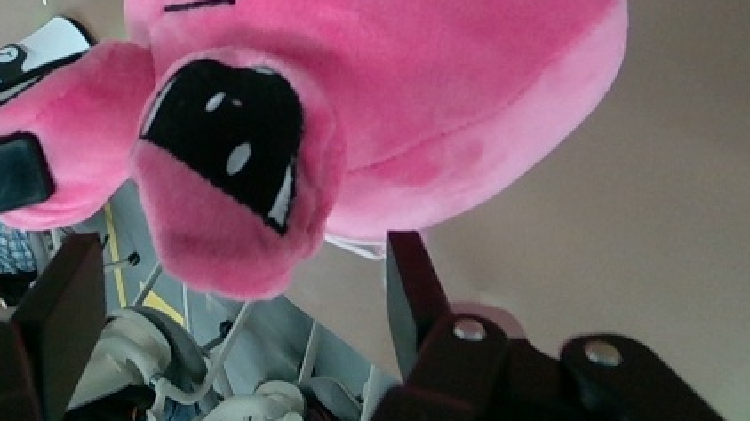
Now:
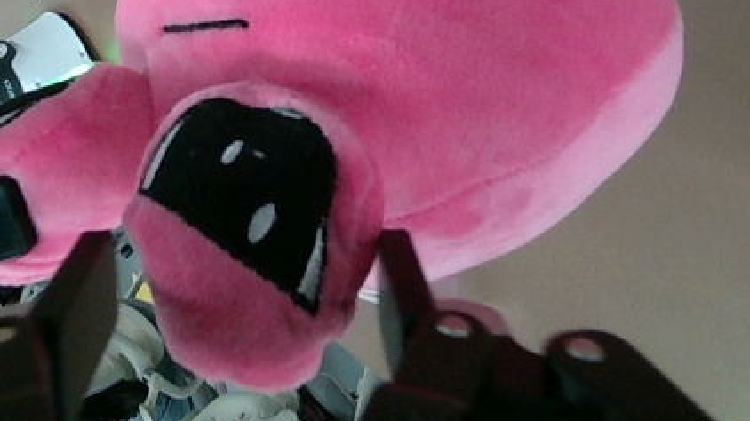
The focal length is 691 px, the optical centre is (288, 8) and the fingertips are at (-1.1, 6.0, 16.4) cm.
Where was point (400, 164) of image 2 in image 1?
[364, 118]
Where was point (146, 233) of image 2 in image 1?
[143, 167]
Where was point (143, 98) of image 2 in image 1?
[146, 68]
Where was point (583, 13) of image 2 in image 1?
out of view
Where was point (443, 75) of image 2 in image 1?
[400, 41]
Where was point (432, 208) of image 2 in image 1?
[394, 158]
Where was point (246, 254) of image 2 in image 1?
[225, 183]
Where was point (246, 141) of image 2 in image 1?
[227, 93]
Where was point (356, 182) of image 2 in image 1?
[320, 127]
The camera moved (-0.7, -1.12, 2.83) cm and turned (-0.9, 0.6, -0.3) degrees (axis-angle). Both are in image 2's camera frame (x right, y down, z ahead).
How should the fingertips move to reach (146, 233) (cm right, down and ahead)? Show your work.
Match in image 1: (143, 167)
Lens distortion: small
Corrected for the turn = (143, 167) rotated by (0.9, -0.6, 0.3) degrees = (135, 155)
Parallax in y = 155 - 233 = -78 px
Pixels from centre = 155 - 8 = 147 px
Depth = (focal length * move down - pixels from centre * move ahead) / parallax = (691 * (-1.12) - 147 * 2.83) / (-78) = (-773.92 - 416.01) / (-78) = -1189.93 / (-78) = 15.3 cm
Right of the camera = (x - centre x) * depth / focal length = (146 - 288) * 15.3 / 691 = -3.1 cm
Down from the camera = (y - centre y) * depth / focal length = (233 - 8) * 15.3 / 691 = 5.0 cm
Offset = (right, down, depth) - fingertips = (-3.1, 5.0, 15.3) - (-1.1, 6.0, 16.4) = (-2.0, -1.0, -1.1) cm
Between the fingers? maybe
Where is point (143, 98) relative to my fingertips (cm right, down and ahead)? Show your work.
Match in image 1: (146, 68)
Lens distortion: small
Corrected for the turn = (146, 68) rotated by (0.9, -0.6, 0.3) degrees = (138, 56)
Parallax in y = 56 - 98 = -42 px
Pixels from centre = 56 - 8 = 48 px
Depth = (focal length * move down - pixels from centre * move ahead) / parallax = (691 * (-1.12) - 48 * 2.83) / (-42) = (-773.92 - 135.84) / (-42) = -909.76 / (-42) = 21.7 cm
Right of the camera = (x - centre x) * depth / focal length = (143 - 288) * 21.7 / 691 = -4.6 cm
Down from the camera = (y - centre y) * depth / focal length = (98 - 8) * 21.7 / 691 = 2.8 cm
Offset = (right, down, depth) - fingertips = (-4.6, 2.8, 21.7) - (-1.1, 6.0, 16.4) = (-3.5, -3.2, 5.3) cm
Between the fingers? no
